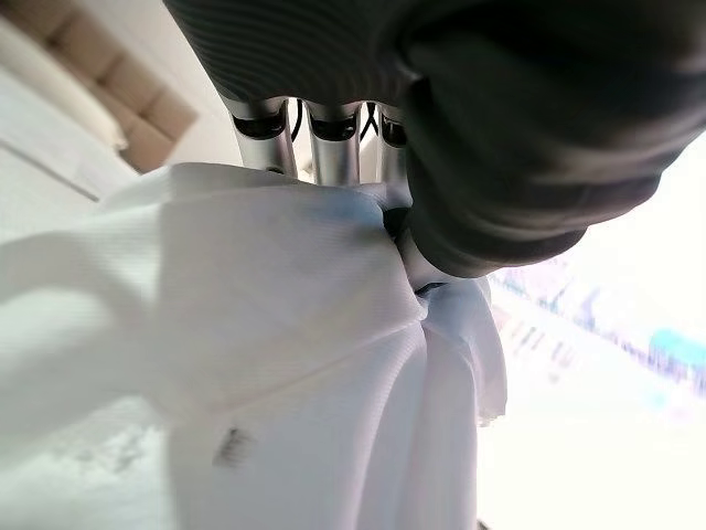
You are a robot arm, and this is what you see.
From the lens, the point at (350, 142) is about 9 centimetres away.
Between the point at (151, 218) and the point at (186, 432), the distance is 4 centimetres.
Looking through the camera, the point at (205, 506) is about 6 centimetres away.
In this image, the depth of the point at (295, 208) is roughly 8 centimetres.
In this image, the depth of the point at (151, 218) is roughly 7 centimetres.
